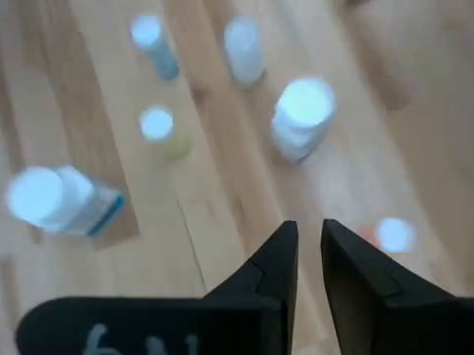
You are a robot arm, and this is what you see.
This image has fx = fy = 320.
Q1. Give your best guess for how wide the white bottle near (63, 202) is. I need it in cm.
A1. The white bottle near (63, 202): about 5.0 centimeters.

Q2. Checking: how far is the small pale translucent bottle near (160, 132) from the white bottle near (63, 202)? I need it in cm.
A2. Looks like 8.6 centimeters.

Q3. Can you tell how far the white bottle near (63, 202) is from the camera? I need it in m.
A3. That's 0.230 meters.

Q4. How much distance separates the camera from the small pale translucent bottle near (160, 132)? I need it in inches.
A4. It's roughly 10.3 inches from the lens.

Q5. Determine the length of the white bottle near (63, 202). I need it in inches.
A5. About 3.3 inches, I think.

